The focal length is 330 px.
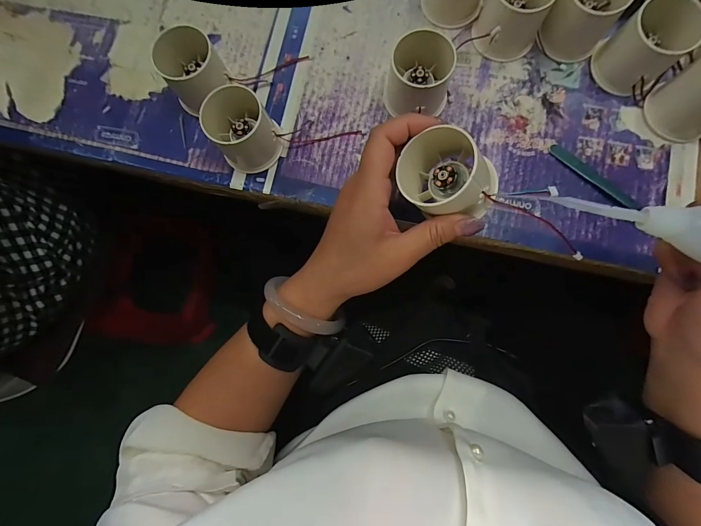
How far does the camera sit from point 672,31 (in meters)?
0.271

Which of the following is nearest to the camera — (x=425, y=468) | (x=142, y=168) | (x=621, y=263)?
(x=425, y=468)

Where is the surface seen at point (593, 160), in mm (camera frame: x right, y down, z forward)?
(211, -89, 291)

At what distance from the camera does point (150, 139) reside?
31.8 cm

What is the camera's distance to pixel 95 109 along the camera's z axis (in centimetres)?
32.5

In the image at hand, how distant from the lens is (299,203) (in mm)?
303

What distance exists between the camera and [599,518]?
176mm

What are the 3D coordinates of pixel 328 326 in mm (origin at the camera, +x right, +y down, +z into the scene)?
(-17, 51, 267)

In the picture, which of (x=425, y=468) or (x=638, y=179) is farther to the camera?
(x=638, y=179)

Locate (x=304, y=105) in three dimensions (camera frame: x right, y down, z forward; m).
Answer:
(-0.044, -0.149, 0.316)

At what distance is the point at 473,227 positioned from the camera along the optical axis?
21.2cm

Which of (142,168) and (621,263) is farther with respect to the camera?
(142,168)

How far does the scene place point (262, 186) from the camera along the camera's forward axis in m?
0.309

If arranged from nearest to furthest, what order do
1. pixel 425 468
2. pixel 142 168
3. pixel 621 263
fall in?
pixel 425 468 → pixel 621 263 → pixel 142 168

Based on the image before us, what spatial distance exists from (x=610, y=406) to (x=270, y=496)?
0.235m

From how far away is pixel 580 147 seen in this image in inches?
11.52

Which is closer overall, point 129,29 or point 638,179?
point 638,179

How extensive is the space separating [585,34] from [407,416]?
0.368 m

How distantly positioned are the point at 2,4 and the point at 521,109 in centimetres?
54.0

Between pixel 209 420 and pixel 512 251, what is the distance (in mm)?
289

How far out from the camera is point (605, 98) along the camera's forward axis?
11.81 inches

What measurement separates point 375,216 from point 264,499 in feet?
0.555

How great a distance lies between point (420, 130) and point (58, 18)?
1.329 ft
